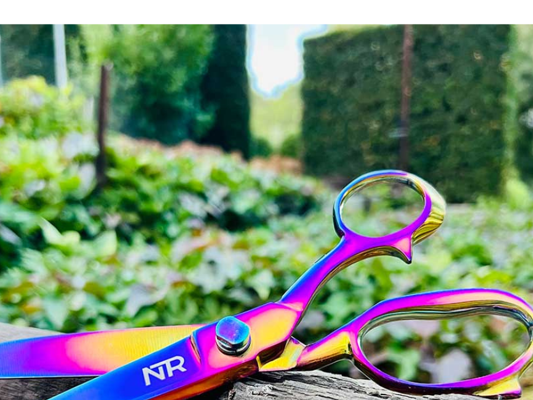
measured depth of the scissors located at <230, 347> (centimetres) = 34.7
the scissors located at <230, 347>–point <131, 346> distance (centimetres) = 4.6
real distance the pivot screw located at <232, 336> to the scissor handle located at <432, 310> (centimetres) = 8.2
line length point <323, 269> to point <513, 309> (centimetres) = 7.9
depth reading for the pivot screw (centimetres) = 34.8
